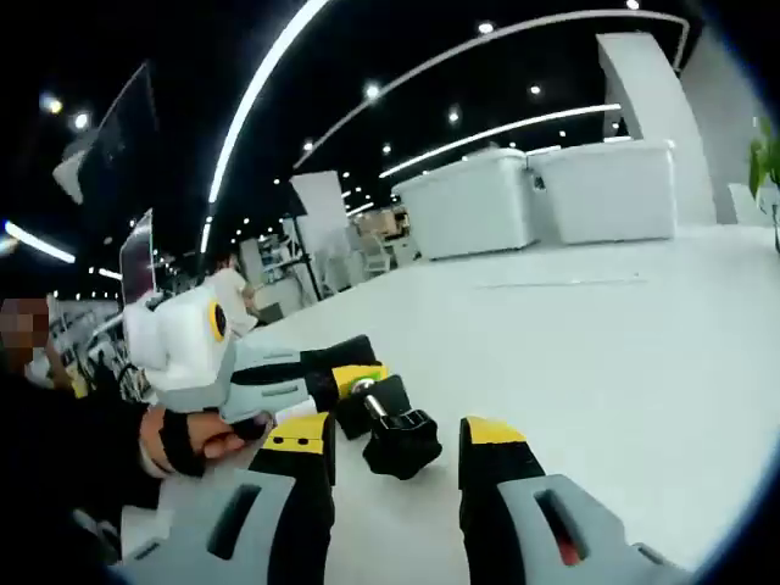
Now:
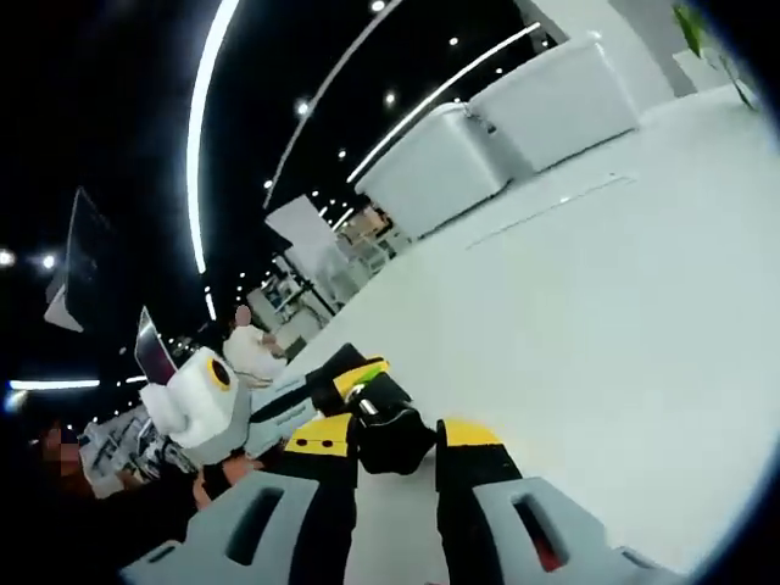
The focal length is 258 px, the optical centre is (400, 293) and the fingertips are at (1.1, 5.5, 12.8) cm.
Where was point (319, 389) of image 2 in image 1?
[317, 373]
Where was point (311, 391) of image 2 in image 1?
[307, 373]
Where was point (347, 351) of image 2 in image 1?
[360, 343]
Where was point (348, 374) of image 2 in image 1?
[349, 368]
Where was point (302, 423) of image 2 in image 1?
[290, 405]
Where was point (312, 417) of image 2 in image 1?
[302, 401]
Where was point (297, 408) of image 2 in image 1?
[288, 386]
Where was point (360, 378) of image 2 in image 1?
[363, 376]
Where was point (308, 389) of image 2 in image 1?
[304, 369]
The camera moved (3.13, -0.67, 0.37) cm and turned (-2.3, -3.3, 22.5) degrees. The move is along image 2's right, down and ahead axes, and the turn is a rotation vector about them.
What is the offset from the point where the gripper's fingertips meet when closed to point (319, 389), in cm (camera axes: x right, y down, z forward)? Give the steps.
Match in image 1: (317, 373)
Lens distortion: too large to triangulate
Depth ≈ 18.0 cm
Right of the camera ≈ -6.2 cm
Down from the camera ≈ 7.4 cm
Offset = (right, down, depth) - fingertips = (-6.2, 7.4, 18.0) - (1.1, 5.5, 12.8) = (-7.3, 1.9, 5.2) cm
Would the fingertips close on that exact spot? no
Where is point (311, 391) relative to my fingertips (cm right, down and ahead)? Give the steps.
Match in image 1: (307, 373)
Lens distortion: too large to triangulate
Depth ≈ 18.2 cm
Right of the camera ≈ -7.0 cm
Down from the camera ≈ 7.7 cm
Offset = (right, down, depth) - fingertips = (-7.0, 7.7, 18.2) - (1.1, 5.5, 12.8) = (-8.1, 2.2, 5.4) cm
Would the fingertips close on that exact spot? no
